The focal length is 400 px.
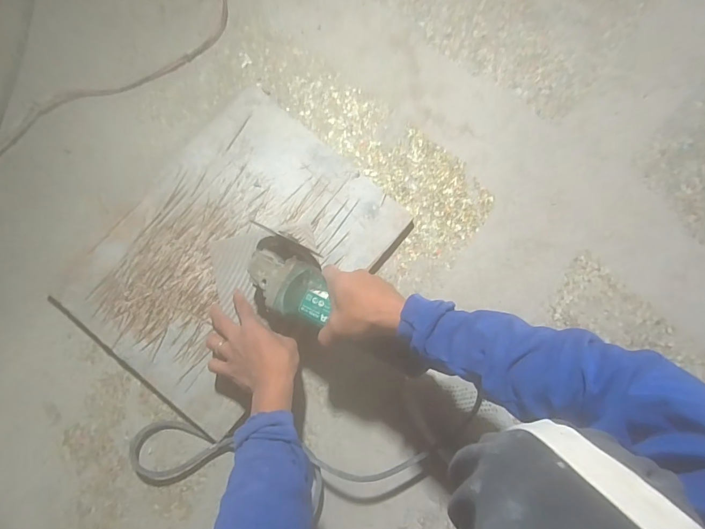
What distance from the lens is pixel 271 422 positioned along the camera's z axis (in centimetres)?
40.4

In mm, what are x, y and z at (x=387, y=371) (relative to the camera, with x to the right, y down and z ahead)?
(49, 151, 566)

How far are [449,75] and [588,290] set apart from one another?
0.410m

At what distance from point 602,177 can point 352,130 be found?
40.9 cm

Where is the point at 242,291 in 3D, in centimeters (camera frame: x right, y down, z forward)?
(-15.2, 3.7, 55.6)

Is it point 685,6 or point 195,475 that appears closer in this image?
point 195,475

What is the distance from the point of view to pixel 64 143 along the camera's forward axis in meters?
0.628

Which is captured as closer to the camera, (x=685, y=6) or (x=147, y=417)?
(x=147, y=417)

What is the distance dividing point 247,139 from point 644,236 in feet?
2.096

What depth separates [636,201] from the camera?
2.107 feet

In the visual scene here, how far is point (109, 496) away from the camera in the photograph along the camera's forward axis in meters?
0.546

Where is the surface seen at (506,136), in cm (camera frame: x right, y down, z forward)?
(24.8, -20.7, 64.8)

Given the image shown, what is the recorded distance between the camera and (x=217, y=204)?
596mm

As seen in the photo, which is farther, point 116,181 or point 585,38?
point 585,38

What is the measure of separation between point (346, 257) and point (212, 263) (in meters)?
0.195

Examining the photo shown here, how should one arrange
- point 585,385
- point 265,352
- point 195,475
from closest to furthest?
point 585,385 → point 265,352 → point 195,475

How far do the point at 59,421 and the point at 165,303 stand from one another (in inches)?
8.52

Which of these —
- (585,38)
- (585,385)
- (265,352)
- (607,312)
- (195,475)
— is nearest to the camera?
(585,385)

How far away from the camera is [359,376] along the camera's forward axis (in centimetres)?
57.5

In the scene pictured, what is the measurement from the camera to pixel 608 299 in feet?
2.021

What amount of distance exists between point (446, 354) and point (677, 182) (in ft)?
1.858

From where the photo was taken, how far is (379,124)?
65.1 centimetres

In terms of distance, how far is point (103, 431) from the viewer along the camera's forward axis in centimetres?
55.5
